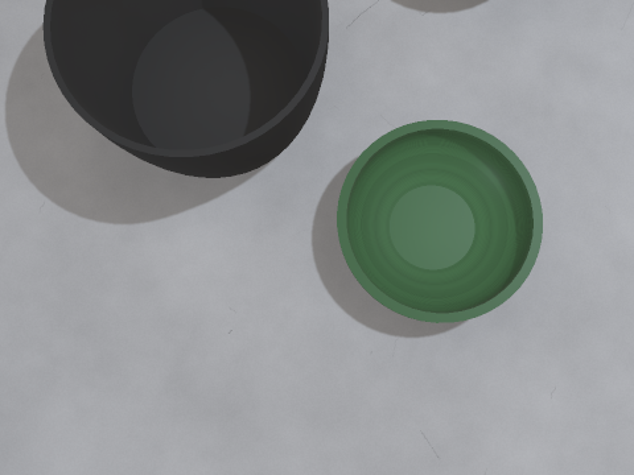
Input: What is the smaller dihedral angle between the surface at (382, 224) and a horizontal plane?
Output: 23°
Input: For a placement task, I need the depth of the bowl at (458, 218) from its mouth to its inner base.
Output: 2.3 cm
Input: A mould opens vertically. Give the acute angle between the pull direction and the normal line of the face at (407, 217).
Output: 0°
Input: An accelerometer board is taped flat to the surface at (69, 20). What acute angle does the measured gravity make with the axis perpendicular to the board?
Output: 87°
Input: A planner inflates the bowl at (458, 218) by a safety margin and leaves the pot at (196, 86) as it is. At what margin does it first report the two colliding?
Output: 2.9 cm
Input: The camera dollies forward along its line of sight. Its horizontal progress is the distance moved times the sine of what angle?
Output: 8°
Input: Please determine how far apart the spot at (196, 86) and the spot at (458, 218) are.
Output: 14.8 cm
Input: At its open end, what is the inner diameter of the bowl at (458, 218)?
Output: 8.5 cm
